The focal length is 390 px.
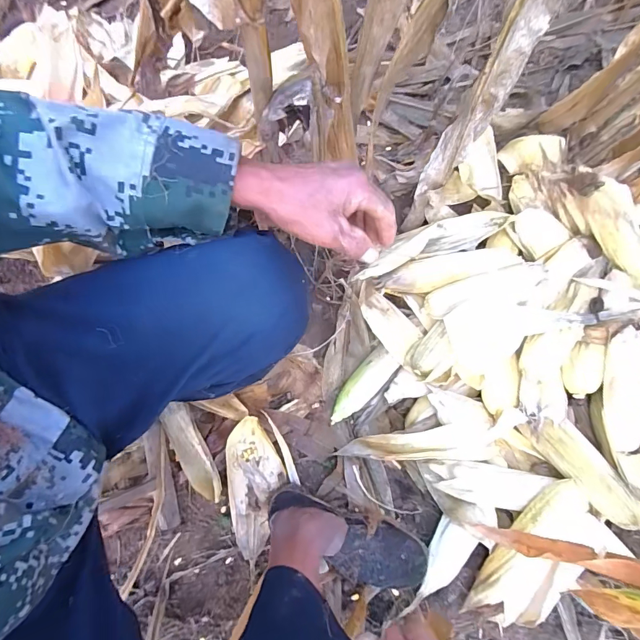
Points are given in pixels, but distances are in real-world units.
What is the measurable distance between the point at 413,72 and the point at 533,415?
2.606 feet

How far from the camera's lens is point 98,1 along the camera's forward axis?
0.924 metres

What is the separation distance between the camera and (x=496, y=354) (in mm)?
707

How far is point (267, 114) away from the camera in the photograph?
45.8 cm

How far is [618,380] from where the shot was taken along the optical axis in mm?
661

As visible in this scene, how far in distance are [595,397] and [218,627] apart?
29.34 inches

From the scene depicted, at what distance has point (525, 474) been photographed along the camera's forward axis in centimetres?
70.7

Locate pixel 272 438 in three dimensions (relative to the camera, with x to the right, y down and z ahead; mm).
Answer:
(-92, 230, 768)

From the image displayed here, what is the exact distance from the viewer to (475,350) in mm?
724

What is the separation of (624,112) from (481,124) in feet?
0.934

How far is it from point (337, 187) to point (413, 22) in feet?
0.997

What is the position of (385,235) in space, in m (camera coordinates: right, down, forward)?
(0.068, -0.088, 0.405)

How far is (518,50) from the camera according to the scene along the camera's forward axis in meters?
0.463

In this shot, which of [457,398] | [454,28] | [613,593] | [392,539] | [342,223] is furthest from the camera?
[454,28]

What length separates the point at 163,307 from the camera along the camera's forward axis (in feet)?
1.043

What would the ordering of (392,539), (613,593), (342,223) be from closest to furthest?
1. (342,223)
2. (613,593)
3. (392,539)

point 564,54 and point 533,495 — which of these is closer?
point 533,495

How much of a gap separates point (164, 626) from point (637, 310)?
3.045 ft

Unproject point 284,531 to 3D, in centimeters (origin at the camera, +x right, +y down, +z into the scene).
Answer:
(-5.6, 33.0, 62.0)

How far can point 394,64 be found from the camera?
0.524 metres

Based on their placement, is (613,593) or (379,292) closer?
(613,593)

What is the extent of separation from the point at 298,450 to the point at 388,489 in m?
0.185
